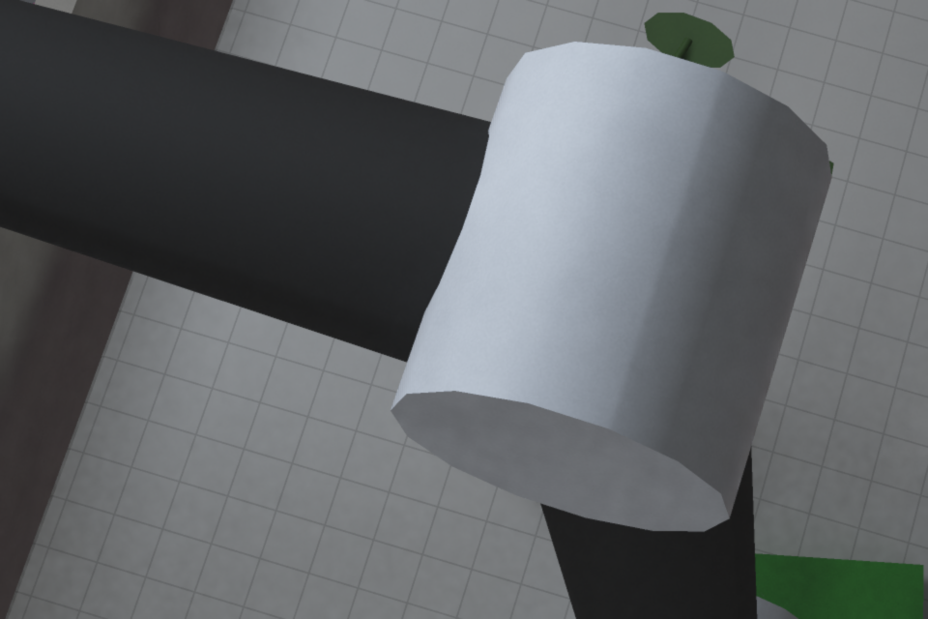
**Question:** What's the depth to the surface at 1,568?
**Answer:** 1.5 m.

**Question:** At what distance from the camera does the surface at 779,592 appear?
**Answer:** 1.3 m.

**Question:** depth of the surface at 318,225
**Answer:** 0.7 m.

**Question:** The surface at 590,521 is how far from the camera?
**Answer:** 0.8 m.

